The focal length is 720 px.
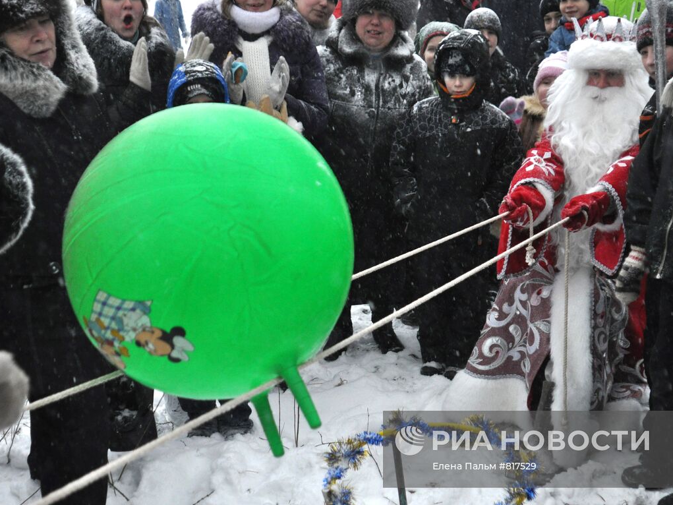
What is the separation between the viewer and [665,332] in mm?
3113

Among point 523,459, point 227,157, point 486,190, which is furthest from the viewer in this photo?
point 486,190

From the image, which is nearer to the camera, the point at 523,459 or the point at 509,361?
the point at 523,459

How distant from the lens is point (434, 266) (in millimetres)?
4698

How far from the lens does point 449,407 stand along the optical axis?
381 centimetres

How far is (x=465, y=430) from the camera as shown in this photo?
288 centimetres

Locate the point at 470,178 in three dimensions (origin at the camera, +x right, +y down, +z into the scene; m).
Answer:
(0.84, -0.46, 4.47)

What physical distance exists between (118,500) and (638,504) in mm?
2381

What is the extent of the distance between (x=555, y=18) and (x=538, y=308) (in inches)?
141

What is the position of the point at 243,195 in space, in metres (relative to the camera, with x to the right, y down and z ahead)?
(-0.19, -0.12, 1.47)

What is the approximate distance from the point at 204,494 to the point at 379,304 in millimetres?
2194

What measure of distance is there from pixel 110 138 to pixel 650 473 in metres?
2.84

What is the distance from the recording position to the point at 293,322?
60.1 inches

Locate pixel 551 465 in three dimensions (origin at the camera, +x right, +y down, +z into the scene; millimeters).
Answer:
(1064, 1057, 3486)

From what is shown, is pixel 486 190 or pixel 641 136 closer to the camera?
pixel 641 136

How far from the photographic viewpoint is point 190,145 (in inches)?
59.8

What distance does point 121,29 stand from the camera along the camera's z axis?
387 cm

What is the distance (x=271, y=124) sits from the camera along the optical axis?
1647 mm

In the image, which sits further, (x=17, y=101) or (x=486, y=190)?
(x=486, y=190)

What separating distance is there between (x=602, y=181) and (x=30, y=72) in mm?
2484

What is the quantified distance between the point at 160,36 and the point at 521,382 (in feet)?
8.82

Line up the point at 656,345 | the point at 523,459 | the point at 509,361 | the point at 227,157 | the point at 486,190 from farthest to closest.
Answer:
1. the point at 486,190
2. the point at 509,361
3. the point at 656,345
4. the point at 523,459
5. the point at 227,157

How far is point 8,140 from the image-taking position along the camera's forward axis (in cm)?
261
